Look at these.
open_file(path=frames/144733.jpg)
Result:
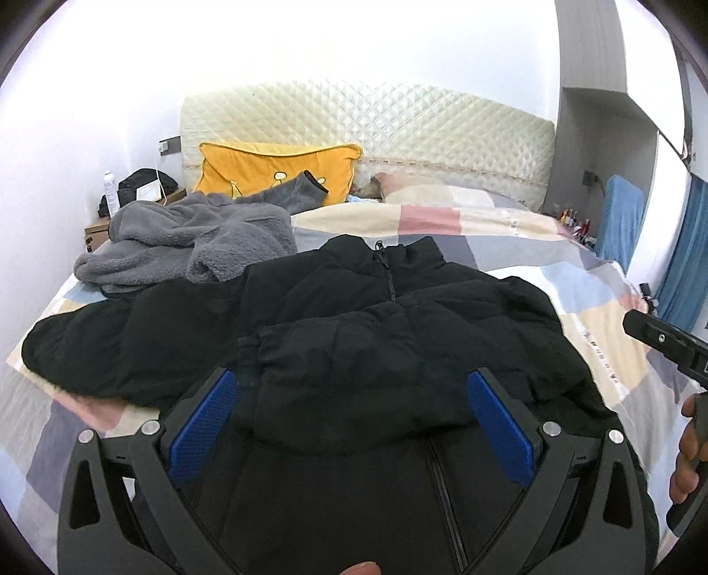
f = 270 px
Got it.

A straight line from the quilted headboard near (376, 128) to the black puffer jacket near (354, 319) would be 0.919 metres long.
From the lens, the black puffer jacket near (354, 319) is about 0.298 metres away.
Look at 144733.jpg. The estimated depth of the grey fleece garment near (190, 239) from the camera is 0.481 metres.
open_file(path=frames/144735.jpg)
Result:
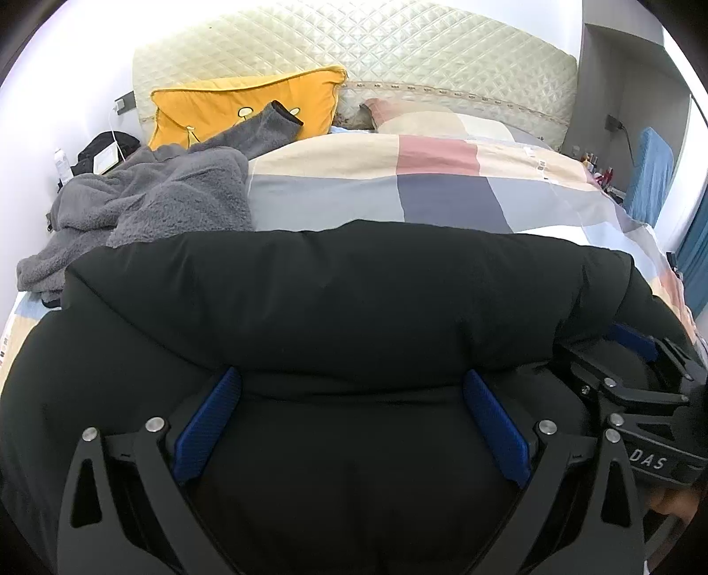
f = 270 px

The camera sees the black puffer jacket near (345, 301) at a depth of 0.094 metres.
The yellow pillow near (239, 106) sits 0.597 metres from the camera.
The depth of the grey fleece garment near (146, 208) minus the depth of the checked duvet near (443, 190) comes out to -0.173 metres.
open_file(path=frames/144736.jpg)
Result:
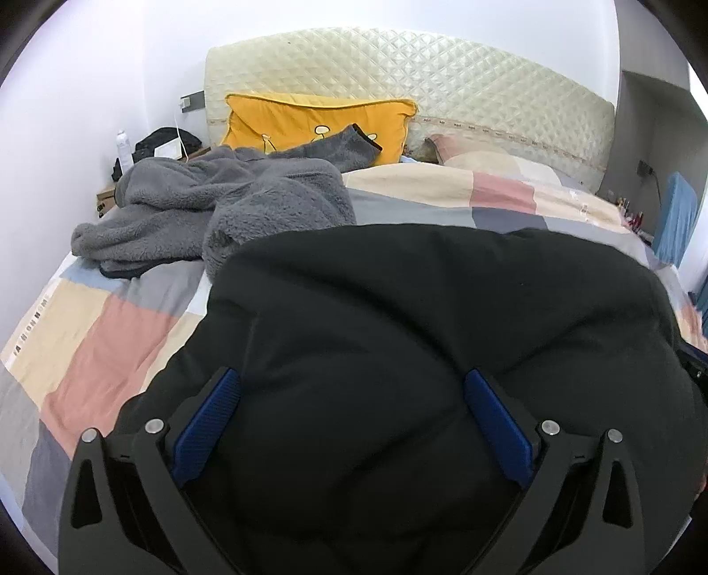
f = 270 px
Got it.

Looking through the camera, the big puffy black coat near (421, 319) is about 0.114 metres away.
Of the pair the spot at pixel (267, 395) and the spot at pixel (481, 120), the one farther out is the spot at pixel (481, 120).
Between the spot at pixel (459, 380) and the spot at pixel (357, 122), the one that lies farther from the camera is the spot at pixel (357, 122).
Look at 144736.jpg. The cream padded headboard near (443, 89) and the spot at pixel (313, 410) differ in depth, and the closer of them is the spot at pixel (313, 410).
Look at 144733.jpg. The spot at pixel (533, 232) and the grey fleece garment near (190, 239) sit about 0.949 metres from each other.
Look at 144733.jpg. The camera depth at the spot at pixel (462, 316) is 0.287 metres.
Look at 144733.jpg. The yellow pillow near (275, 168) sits 0.877 metres from the camera.
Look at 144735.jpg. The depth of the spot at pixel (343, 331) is 0.095 metres.
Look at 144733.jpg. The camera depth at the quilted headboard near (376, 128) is 0.926 metres.
